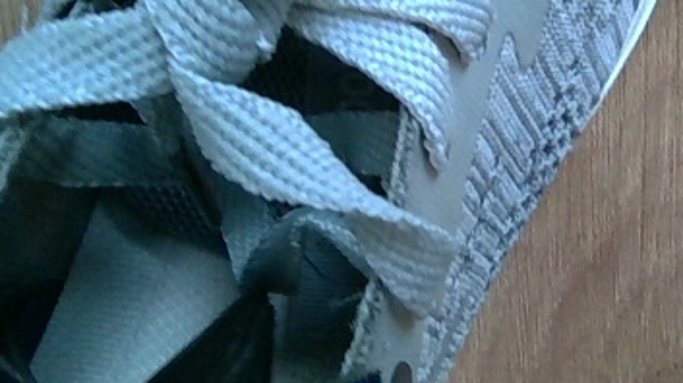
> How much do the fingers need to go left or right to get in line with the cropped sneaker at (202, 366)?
33 millimetres left
